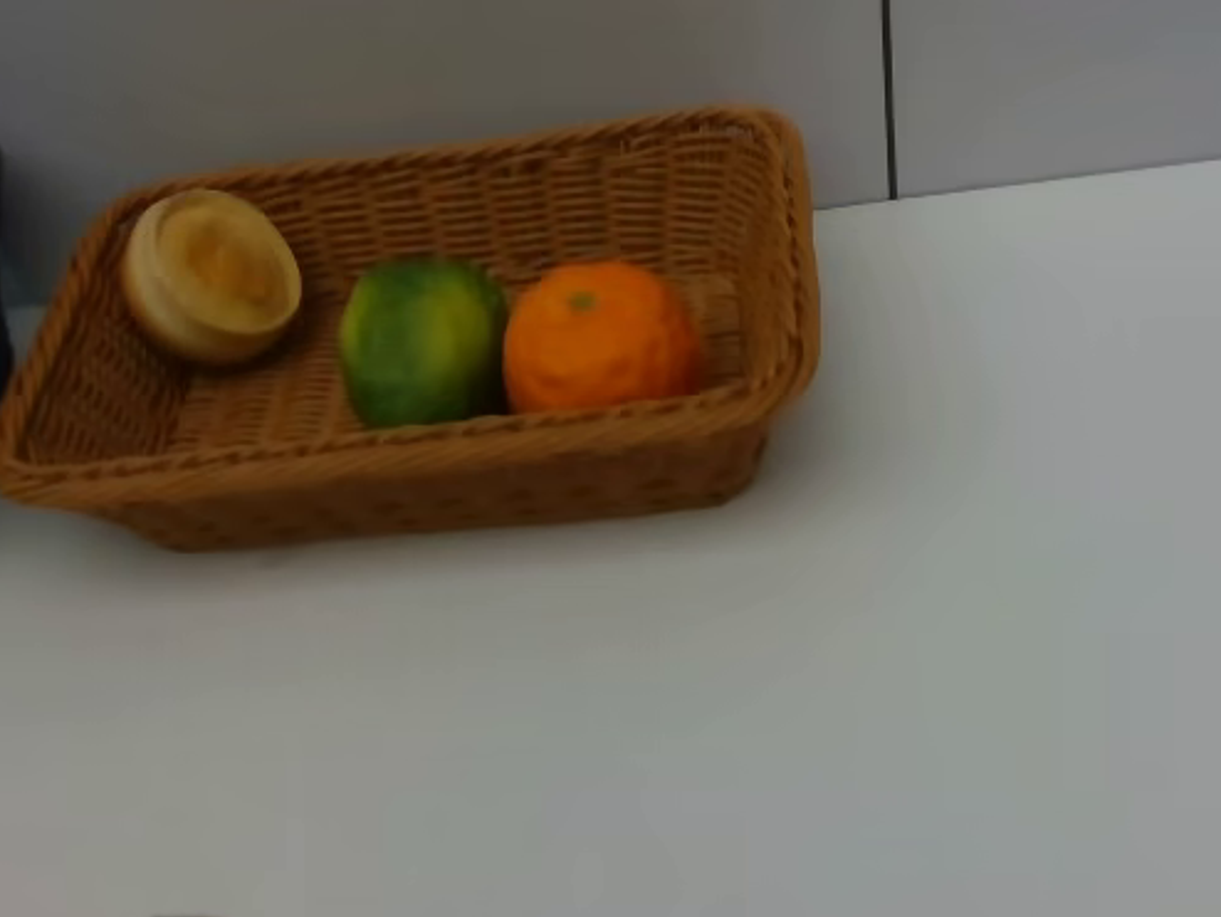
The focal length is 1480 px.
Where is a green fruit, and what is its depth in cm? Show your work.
Location: (421, 332)
Opposite edges: (339, 343), (502, 343)
Apparent size = 502 - 339 = 163 px
True size ≈ 6.0 cm
Distance = focal length × true size / apparent size = 1480 × 6.0 / 163 = 54.5 cm
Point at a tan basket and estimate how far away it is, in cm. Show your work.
Location: (196, 458)
Opposite edges: (9, 394), (816, 293)
Apparent size = √((816 - 9)² + (394 - 293)²) = 813 px
True size ≈ 30.1 cm
Distance = focal length × true size / apparent size = 1480 × 30.1 / 813 = 54.8 cm
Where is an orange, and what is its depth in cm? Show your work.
Location: (604, 334)
Opposite edges: (505, 343), (694, 327)
Apparent size = √((694 - 505)² + (343 - 327)²) = 190 px
True size ≈ 6.9 cm
Distance = focal length × true size / apparent size = 1480 × 6.9 / 190 = 53.7 cm
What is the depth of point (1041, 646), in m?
0.490
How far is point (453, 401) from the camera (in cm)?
54.2
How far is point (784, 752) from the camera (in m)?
0.475
